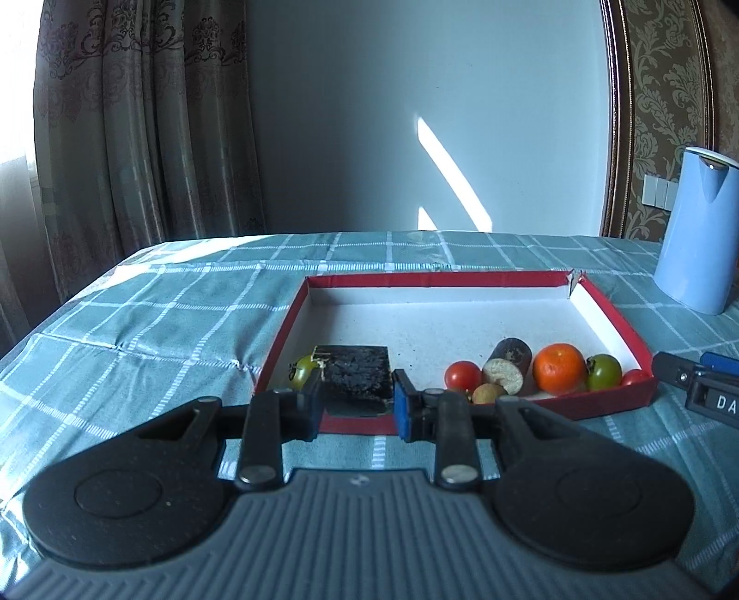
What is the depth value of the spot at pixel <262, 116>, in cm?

112.5

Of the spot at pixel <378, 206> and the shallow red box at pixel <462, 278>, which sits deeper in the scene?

spot at pixel <378, 206>

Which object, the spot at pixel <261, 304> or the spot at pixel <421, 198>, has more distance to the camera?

spot at pixel <421, 198>

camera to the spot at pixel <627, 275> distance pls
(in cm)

41.4

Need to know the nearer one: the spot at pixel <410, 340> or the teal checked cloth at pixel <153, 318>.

spot at pixel <410, 340>

